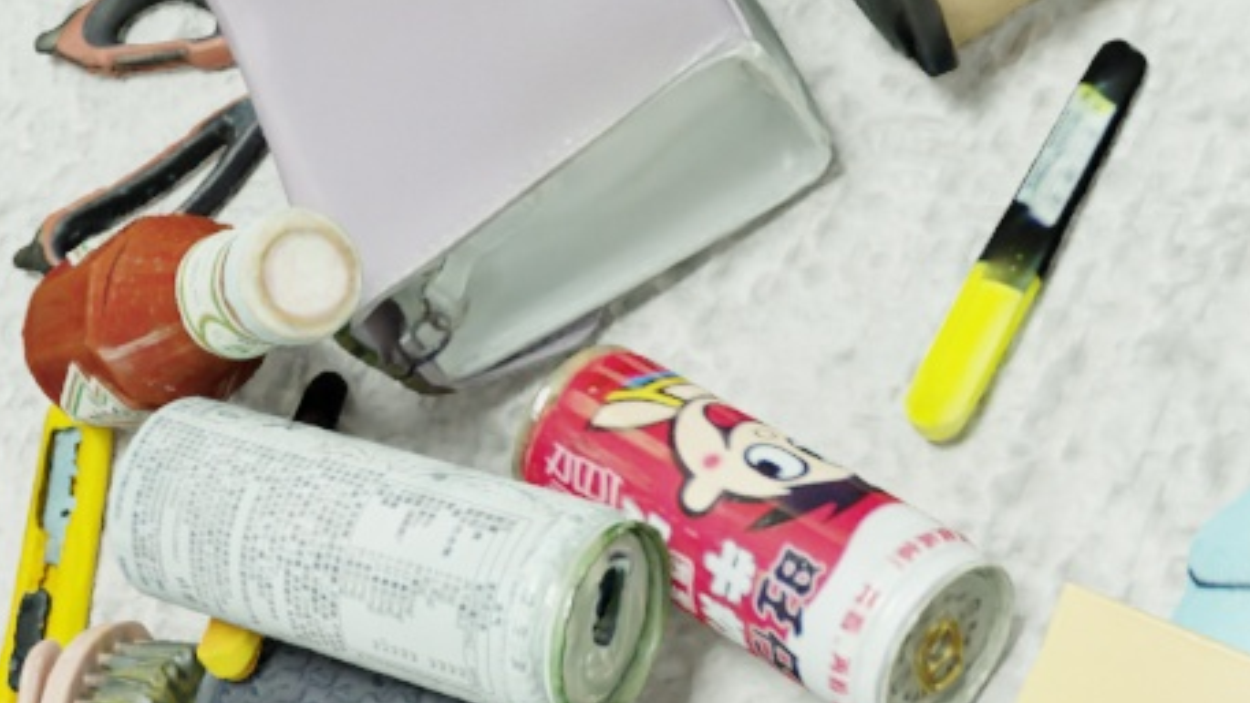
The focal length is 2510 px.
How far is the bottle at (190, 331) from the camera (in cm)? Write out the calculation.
Edges: (25, 359), (358, 260)
Physical size ≈ 10.0 cm
Size in the image = √((358 − 25)² + (359 − 260)²) = 347 px
Distance = focal length × physical size ÷ size in the image = 2510 × 10.0 ÷ 347 = 72.3 cm
